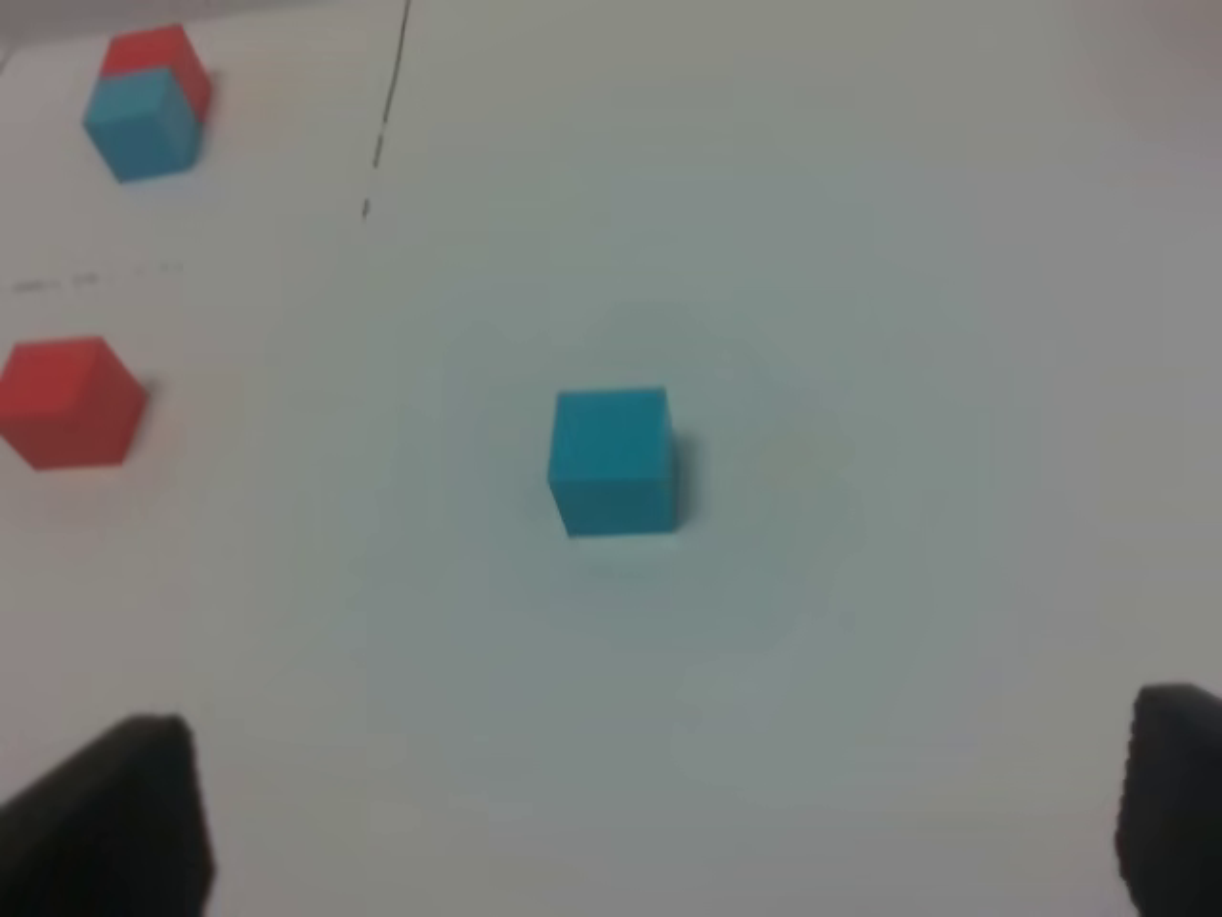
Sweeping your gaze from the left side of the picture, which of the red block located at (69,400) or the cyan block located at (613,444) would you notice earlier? the red block
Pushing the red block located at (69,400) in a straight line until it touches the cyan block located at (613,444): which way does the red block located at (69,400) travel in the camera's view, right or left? right
